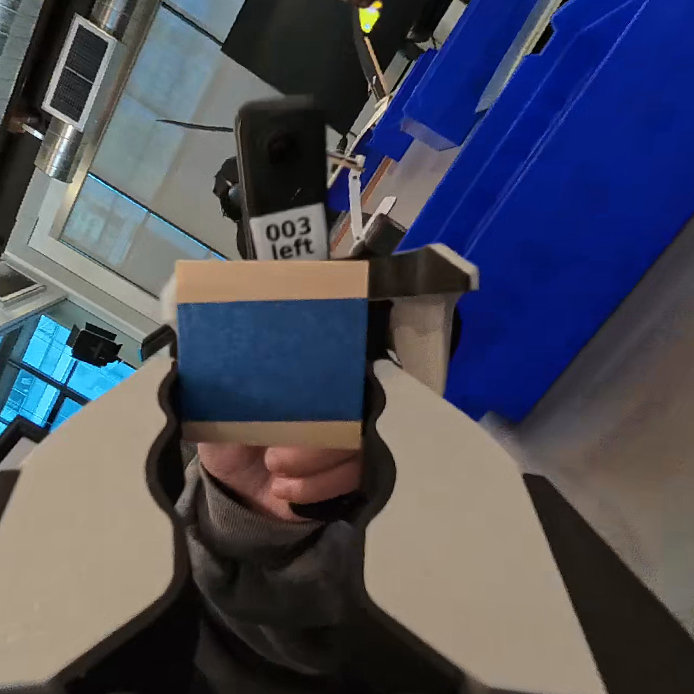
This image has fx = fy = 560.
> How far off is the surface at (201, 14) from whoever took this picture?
Approximately 185.9 inches.
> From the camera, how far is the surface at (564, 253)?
Approximately 14.4 inches.
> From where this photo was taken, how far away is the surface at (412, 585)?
Approximately 2.8 inches.
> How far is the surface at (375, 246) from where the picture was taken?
Approximately 35.9 inches.
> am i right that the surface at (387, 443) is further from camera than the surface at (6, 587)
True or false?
True.
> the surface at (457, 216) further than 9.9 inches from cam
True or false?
True.
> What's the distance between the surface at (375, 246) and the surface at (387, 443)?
Approximately 32.7 inches.
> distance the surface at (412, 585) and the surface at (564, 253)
Approximately 12.9 inches.
